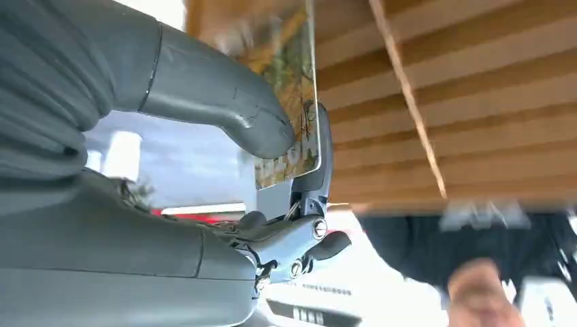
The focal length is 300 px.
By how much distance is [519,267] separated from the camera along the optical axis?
2.453 feet

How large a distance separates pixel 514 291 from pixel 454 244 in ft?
0.633

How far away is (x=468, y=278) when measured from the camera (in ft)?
2.423

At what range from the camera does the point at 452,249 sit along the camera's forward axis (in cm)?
76.7

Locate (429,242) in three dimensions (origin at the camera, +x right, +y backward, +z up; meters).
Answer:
(0.369, -0.768, -0.203)

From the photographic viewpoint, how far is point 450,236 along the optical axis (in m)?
0.766

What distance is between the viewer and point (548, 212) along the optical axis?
0.756 metres

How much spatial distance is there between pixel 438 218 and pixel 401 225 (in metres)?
0.106

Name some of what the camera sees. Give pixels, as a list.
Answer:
- printed card [288,102]

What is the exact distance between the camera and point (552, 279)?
730 mm

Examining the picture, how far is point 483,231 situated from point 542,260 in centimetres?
15.4

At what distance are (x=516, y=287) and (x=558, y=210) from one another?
0.230 m

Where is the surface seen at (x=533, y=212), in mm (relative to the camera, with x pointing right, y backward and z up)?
(635, -755, -121)

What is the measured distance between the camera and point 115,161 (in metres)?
2.602

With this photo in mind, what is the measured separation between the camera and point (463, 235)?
0.764 m
